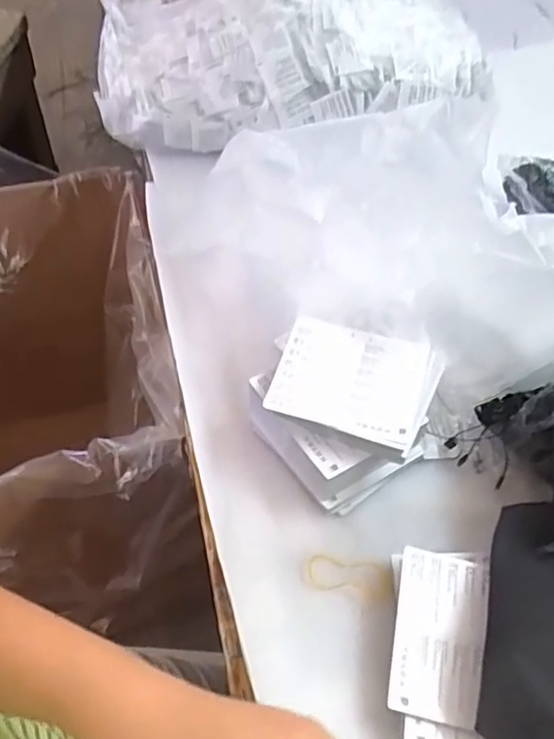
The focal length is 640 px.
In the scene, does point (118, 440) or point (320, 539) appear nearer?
point (320, 539)

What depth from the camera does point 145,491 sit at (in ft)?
2.301

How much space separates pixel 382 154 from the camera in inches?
18.42

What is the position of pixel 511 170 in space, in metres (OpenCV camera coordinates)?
(0.224, -0.188, 0.643)

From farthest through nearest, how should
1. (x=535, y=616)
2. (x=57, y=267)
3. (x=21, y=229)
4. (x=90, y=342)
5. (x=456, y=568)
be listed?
1. (x=90, y=342)
2. (x=57, y=267)
3. (x=21, y=229)
4. (x=456, y=568)
5. (x=535, y=616)

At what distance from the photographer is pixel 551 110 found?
2.493 ft

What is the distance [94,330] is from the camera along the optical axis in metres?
1.202

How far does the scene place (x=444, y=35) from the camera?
0.697 m

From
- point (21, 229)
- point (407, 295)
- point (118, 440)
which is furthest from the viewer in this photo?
point (21, 229)

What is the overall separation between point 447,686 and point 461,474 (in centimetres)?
16.6

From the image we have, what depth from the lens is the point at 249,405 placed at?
0.514m

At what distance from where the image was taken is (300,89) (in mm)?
685

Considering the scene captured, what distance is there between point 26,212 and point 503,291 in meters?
0.734

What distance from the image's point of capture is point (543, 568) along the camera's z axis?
0.393 m

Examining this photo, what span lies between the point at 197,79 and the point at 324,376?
41.1 centimetres

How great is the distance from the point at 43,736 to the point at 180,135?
590 millimetres

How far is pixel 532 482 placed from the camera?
0.477 meters

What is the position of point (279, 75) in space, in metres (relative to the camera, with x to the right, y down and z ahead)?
(0.001, -0.302, 0.689)

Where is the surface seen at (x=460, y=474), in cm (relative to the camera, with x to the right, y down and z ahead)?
(13.8, 8.0, 48.7)

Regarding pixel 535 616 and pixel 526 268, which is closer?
pixel 535 616

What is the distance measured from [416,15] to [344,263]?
36.8cm

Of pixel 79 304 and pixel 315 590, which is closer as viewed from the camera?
pixel 315 590

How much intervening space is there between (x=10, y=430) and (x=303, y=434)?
1.095 metres
